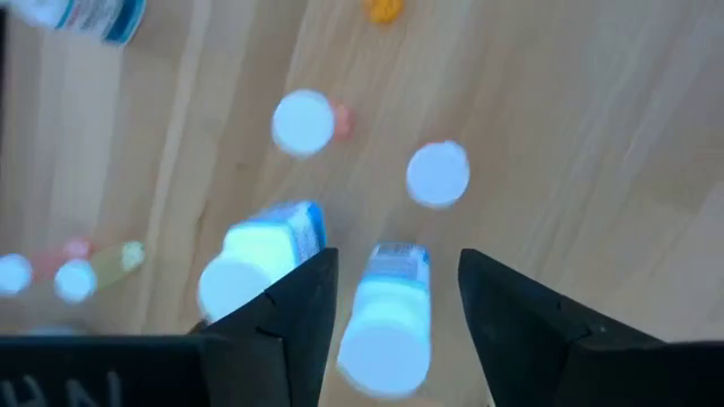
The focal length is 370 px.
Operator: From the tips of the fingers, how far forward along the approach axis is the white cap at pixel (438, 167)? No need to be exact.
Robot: 6cm.
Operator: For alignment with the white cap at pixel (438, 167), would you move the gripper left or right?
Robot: Right.
